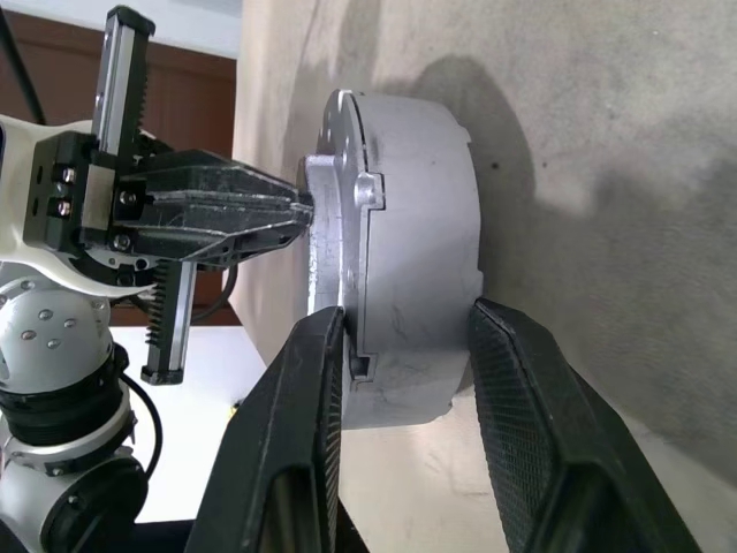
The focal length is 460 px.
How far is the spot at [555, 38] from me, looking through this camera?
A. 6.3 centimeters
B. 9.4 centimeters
B. 9.4 centimeters
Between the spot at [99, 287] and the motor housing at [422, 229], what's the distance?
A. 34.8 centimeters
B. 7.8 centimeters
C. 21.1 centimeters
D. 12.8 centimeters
D. 12.8 centimeters
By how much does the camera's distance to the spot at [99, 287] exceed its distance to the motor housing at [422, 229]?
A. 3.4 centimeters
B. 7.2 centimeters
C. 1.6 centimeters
B. 7.2 centimeters
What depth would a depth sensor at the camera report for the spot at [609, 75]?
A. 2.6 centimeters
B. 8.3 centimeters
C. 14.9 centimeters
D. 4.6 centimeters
B. 8.3 centimeters
